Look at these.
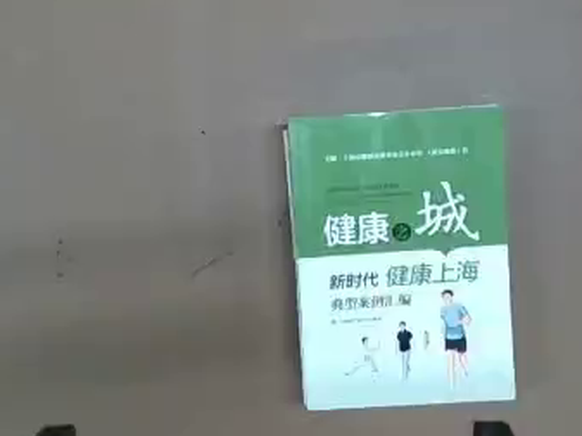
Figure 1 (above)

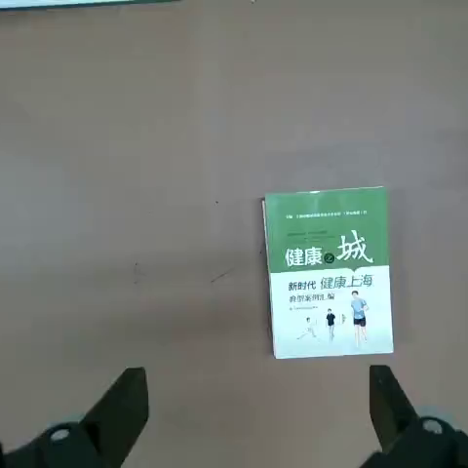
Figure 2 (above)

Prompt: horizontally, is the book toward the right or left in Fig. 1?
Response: right

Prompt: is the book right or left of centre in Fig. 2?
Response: right

